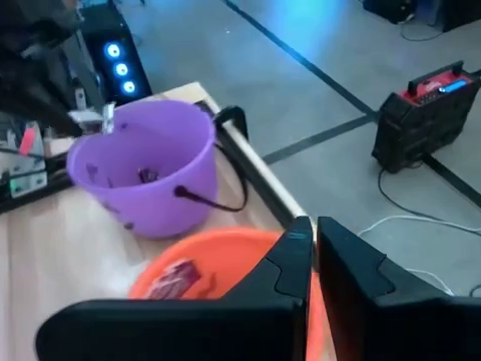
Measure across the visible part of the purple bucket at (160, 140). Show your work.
True size ≈ 17.1 cm
Edges: (112, 211), (201, 110)
Size in pixels = √((201 − 112)² + (211 − 110)²) = 135 px
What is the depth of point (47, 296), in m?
0.414
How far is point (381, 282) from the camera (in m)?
0.064
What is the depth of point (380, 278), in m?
0.066
